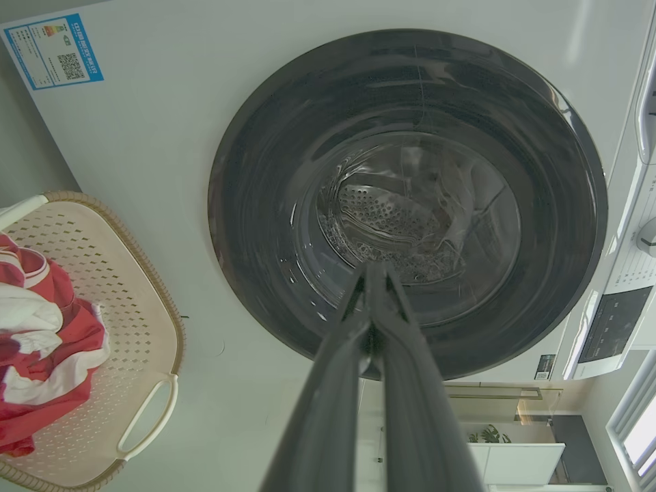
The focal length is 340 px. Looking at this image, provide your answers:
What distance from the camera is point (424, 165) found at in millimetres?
412

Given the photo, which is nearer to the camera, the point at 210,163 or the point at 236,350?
the point at 210,163

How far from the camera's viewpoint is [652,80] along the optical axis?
329mm

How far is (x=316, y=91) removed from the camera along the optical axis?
0.36 metres

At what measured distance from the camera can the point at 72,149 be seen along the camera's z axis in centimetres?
46.0

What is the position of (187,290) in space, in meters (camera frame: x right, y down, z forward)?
(-0.217, 0.070, 0.543)

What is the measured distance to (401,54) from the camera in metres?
0.34

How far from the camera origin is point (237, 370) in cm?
62.1

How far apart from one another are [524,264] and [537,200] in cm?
8.6

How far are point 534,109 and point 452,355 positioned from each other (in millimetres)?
361

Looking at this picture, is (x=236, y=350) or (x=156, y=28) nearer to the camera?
(x=156, y=28)

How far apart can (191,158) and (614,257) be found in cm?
60.8

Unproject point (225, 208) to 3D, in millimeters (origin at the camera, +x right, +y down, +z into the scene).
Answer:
(-126, -47, 432)

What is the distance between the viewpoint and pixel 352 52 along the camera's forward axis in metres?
0.34

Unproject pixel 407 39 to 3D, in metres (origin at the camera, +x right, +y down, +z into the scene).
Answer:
(0.080, -0.208, 0.332)

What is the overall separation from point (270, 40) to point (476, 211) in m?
0.31

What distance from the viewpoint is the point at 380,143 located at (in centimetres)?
40.6

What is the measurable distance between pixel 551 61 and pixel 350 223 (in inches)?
12.05

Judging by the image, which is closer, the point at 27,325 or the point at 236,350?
the point at 27,325

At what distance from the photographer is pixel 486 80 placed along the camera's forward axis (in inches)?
13.00

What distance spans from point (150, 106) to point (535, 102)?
1.415 ft
